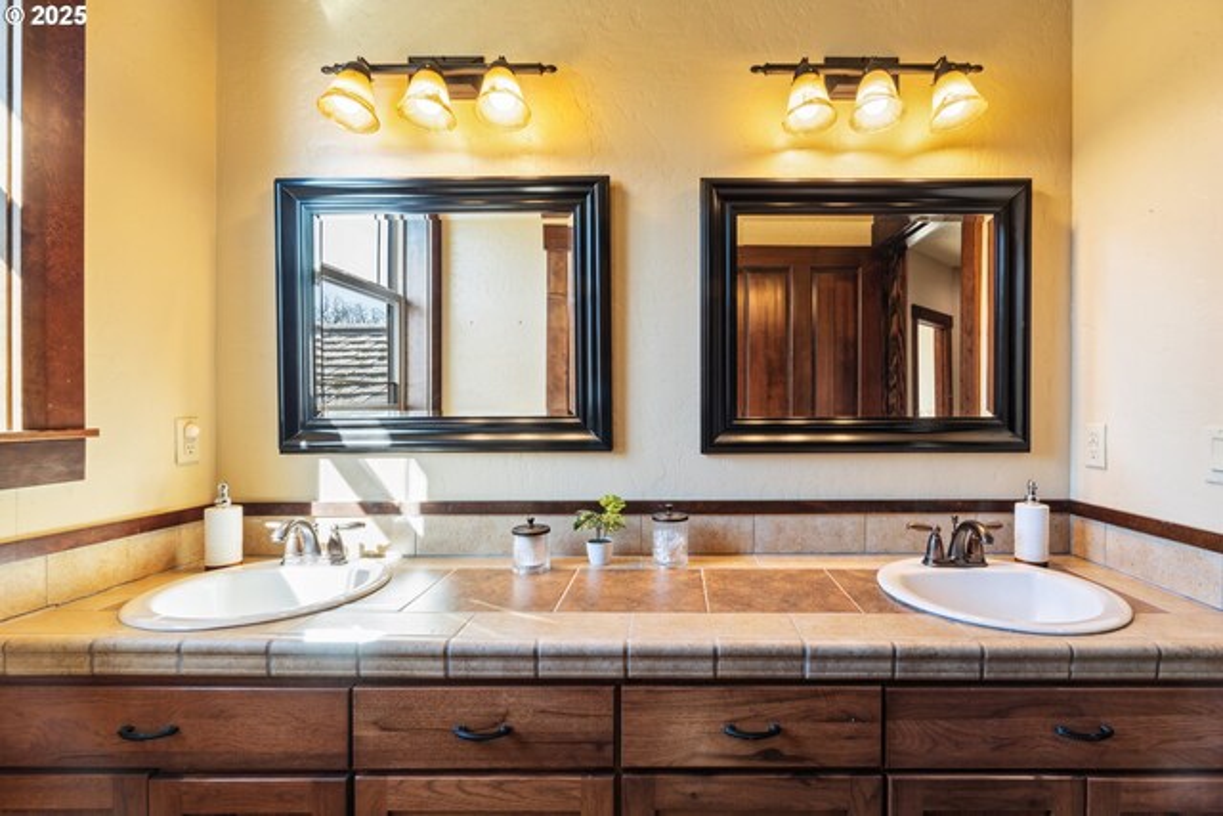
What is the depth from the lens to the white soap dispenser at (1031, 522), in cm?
141.2
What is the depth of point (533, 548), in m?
1.394
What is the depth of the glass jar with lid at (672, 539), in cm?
144.7
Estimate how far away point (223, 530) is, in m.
1.410
